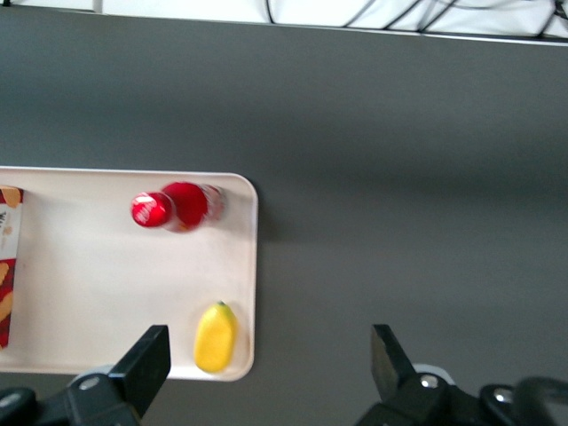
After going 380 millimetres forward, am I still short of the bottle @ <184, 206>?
No.

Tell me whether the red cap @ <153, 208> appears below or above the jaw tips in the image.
Above.

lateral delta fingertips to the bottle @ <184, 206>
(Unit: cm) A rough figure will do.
Left by 8 centimetres.

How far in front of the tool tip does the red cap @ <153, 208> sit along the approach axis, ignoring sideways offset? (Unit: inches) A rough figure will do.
4 inches.

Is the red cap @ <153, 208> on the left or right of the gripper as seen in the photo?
Left.

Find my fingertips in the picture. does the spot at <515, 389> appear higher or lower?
Lower.

